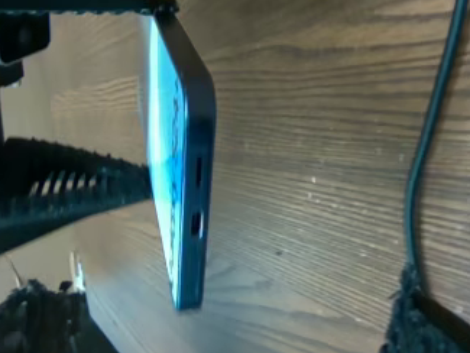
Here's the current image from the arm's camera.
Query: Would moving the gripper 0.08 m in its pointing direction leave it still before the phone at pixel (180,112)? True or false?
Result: False
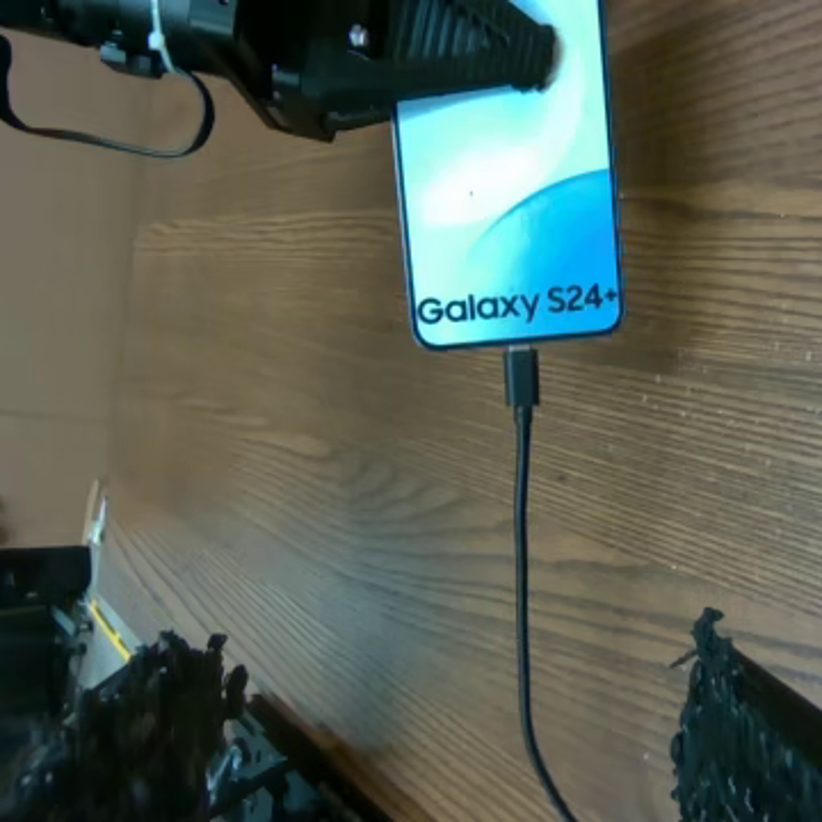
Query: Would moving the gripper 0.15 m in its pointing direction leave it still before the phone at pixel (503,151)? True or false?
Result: True
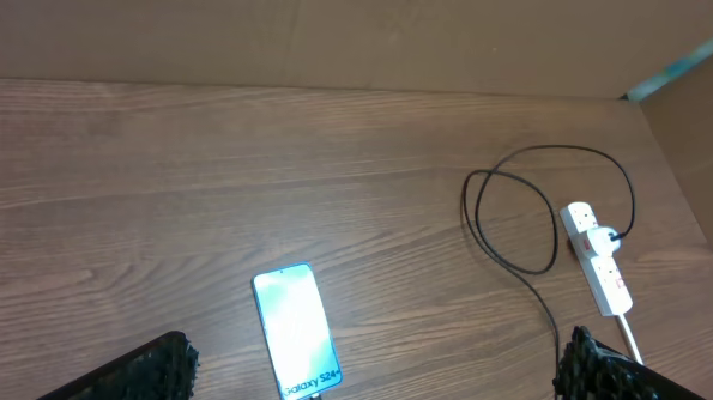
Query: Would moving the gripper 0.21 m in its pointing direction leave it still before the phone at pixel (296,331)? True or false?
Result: True
